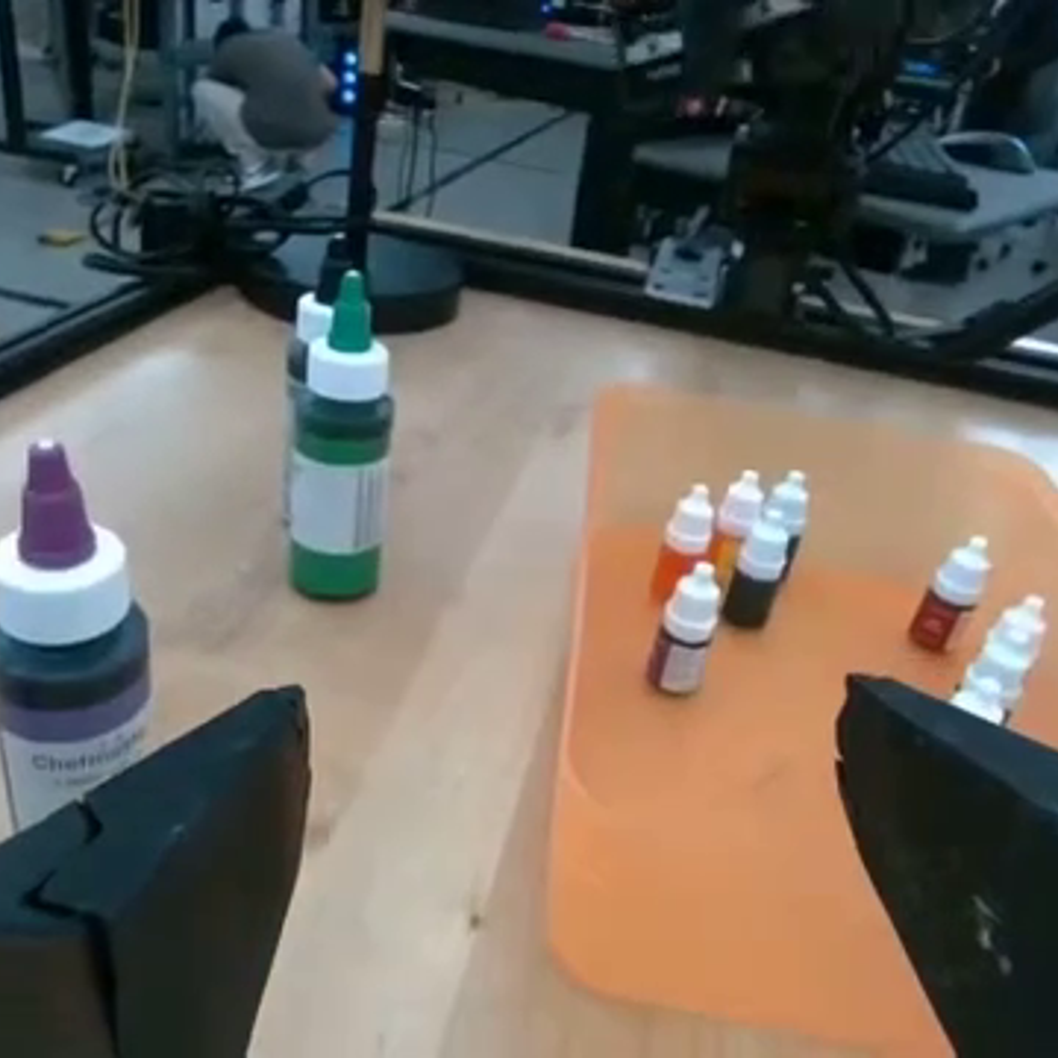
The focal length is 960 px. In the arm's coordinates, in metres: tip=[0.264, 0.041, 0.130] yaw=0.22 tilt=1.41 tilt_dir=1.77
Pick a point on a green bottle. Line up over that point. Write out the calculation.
Green bottle: at (339, 456)
Going straight down, the gripper lands: below the picture
Error right in the picture ~ -0.050 m
Error up in the picture ~ 0.216 m
Picture right, in the arm's axes = (cos(yaw), sin(yaw)) = (cos(0.22), sin(0.22)) = (0.976, 0.218)
Picture up, in the arm's axes = (-sin(yaw), cos(yaw)) = (-0.218, 0.976)
Move = error right * picture right + error up * picture up = -0.050 * (0.976, 0.218) + 0.216 * (-0.218, 0.976) = (-0.096, 0.200) m
Goal = tip + move = (0.264, 0.041) + (-0.096, 0.200) = (0.168, 0.241) m
Distance to move = sqrt((-0.096)**2 + 0.200**2) = 0.222 m
Lined up to begin with (within 0.02 m)? 0.222 >= 0.02, so no
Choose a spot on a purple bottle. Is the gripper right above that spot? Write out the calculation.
Purple bottle: at (69, 662)
Going straight down, the gripper lands: below the picture
Error right in the picture ~ -0.090 m
Error up in the picture ~ 0.078 m
Picture right, in the arm's axes = (cos(yaw), sin(yaw)) = (cos(0.22), sin(0.22)) = (0.976, 0.218)
Picture up, in the arm's axes = (-sin(yaw), cos(yaw)) = (-0.218, 0.976)
Move = error right * picture right + error up * picture up = -0.090 * (0.976, 0.218) + 0.078 * (-0.218, 0.976) = (-0.105, 0.057) m
Goal = tip + move = (0.264, 0.041) + (-0.105, 0.057) = (0.159, 0.098) m
Distance to move = sqrt((-0.105)**2 + 0.057**2) = 0.119 m
Lined up (within 0.02 m)? 0.119 >= 0.02, so no
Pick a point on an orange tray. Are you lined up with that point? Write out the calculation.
Orange tray: at (706, 853)
Going straight down, the gripper lands: below the picture
Error right in the picture ~ 0.050 m
Error up in the picture ~ 0.059 m
Picture right, in the arm's axes = (cos(yaw), sin(yaw)) = (cos(0.22), sin(0.22)) = (0.976, 0.218)
Picture up, in the arm's axes = (-sin(yaw), cos(yaw)) = (-0.218, 0.976)
Move = error right * picture right + error up * picture up = 0.050 * (0.976, 0.218) + 0.059 * (-0.218, 0.976) = (0.036, 0.068) m
Goal = tip + move = (0.264, 0.041) + (0.036, 0.068) = (0.300, 0.109) m
Distance to move = sqrt(0.036**2 + 0.068**2) = 0.077 m
Lined up (within 0.02 m)? 0.077 >= 0.02, so no
